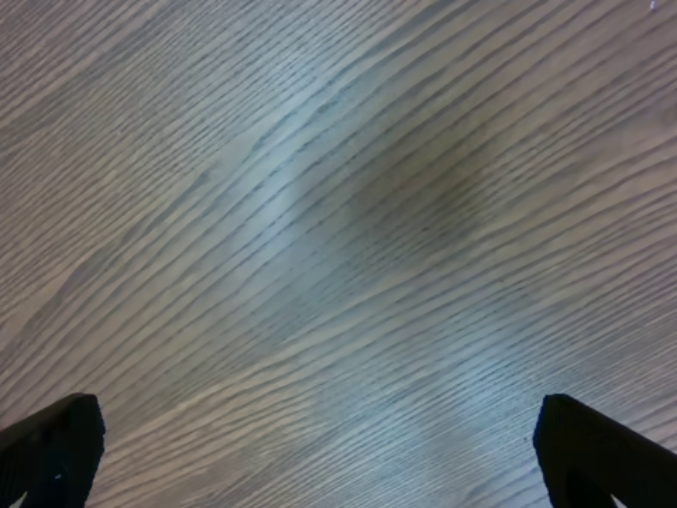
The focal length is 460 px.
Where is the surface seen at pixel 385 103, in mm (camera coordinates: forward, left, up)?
(264, -27, 86)

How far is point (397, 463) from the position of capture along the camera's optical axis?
32.7cm

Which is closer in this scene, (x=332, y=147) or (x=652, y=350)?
(x=332, y=147)

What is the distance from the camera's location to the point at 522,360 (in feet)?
0.99

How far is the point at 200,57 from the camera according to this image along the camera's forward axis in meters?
0.26

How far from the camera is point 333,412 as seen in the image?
0.32 m

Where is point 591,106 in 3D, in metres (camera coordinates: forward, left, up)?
(0.260, -0.140, 0.082)

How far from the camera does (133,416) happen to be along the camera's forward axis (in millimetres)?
326

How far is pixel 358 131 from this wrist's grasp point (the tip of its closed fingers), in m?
0.20

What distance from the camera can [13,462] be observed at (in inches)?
2.64

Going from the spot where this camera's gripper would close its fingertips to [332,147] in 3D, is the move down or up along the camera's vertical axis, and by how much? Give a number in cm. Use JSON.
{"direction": "up", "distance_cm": 9.8}

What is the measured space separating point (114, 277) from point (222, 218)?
0.285ft

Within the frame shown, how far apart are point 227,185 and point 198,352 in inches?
4.62

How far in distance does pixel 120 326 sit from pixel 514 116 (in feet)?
0.93

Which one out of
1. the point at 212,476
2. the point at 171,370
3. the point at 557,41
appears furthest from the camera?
the point at 212,476

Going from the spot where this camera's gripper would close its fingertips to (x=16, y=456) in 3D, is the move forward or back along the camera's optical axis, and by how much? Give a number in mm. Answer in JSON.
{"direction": "back", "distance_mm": 27}

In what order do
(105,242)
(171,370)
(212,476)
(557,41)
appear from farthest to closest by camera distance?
1. (212,476)
2. (171,370)
3. (105,242)
4. (557,41)

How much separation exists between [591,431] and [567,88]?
0.763 feet

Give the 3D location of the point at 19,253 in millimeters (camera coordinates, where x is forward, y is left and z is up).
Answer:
(296, 217, 0)

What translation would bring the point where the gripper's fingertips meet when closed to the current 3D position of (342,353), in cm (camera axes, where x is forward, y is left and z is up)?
(21.1, -0.8, -3.2)

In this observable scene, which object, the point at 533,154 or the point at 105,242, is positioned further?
the point at 105,242

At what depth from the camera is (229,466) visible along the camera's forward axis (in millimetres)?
334

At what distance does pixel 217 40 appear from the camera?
0.26m

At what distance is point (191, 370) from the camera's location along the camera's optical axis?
31.4 cm

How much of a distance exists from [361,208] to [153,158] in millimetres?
133

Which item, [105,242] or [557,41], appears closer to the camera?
[557,41]

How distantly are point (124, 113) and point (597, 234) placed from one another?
11.53 inches
